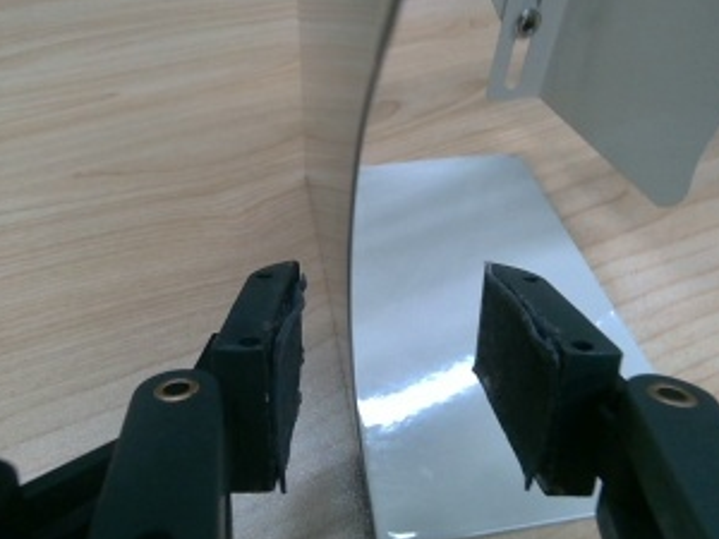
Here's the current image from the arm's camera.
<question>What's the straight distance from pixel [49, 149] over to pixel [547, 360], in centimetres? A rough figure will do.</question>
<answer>21 cm</answer>
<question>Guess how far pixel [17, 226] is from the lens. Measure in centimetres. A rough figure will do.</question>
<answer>17 cm</answer>
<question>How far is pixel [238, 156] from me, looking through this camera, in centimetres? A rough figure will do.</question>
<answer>21 cm</answer>
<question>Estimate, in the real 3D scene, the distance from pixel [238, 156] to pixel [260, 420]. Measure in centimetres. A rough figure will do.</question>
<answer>15 cm</answer>
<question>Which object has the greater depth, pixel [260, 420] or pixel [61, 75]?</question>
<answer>Pixel [61, 75]</answer>
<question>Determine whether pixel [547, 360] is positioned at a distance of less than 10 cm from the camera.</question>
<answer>Yes</answer>
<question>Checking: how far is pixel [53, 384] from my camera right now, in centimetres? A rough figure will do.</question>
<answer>13 cm</answer>
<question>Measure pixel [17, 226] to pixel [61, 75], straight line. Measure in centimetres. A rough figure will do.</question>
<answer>11 cm</answer>
